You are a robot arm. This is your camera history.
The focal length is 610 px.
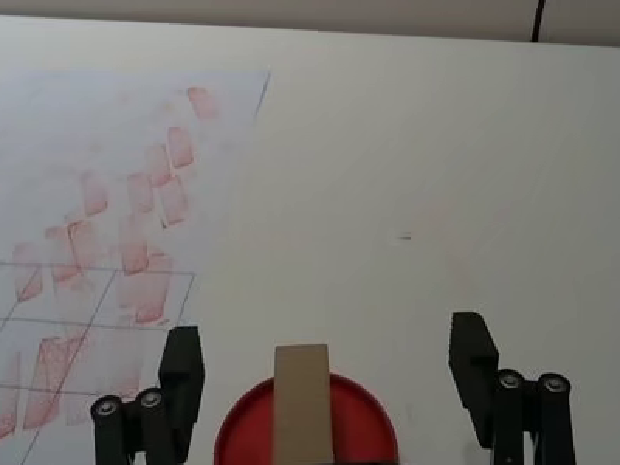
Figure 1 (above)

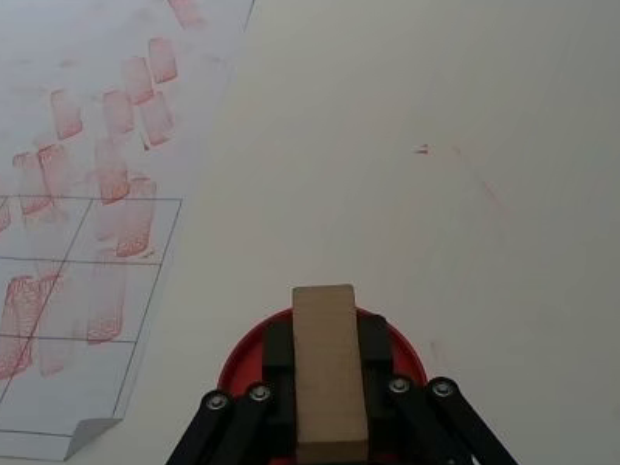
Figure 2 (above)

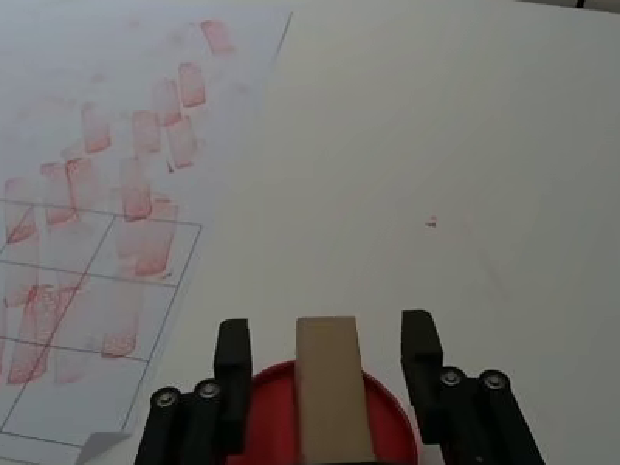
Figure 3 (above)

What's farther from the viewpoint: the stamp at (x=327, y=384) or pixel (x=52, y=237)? pixel (x=52, y=237)
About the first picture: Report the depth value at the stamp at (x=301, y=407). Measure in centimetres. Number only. 20.4
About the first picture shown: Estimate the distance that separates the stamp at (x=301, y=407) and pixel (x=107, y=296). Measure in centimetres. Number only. 13.2
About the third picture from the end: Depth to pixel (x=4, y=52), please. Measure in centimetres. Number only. 45.7
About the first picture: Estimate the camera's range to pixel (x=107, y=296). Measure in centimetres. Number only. 29.3
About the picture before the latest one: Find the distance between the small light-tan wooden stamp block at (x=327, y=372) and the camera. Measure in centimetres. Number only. 15.5
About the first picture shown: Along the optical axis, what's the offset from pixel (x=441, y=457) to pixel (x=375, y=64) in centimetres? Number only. 19.0
